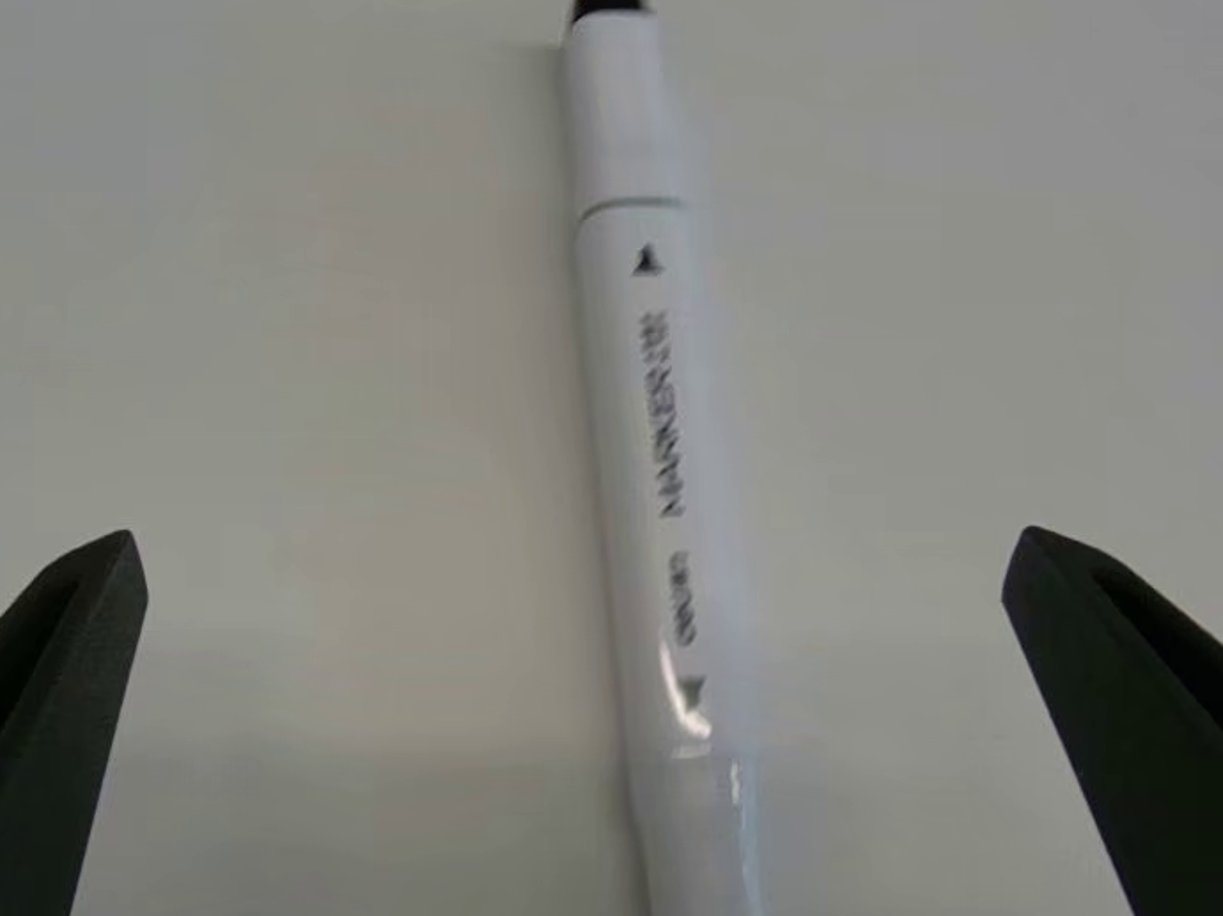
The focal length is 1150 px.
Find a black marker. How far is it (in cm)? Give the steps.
Position in the image: (660, 512)
Opposite edges: (600, 520), (735, 506)
Size in pixels = sqrt((735 - 600)^2 + (520 - 506)^2) = 136 px
Physical size: about 2.1 cm
Distance from the camera = focal length * physical size / size in pixels = 1150 * 2.1 / 136 = 17.8 cm
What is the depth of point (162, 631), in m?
0.172
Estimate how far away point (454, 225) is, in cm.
19.1
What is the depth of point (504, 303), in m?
0.189
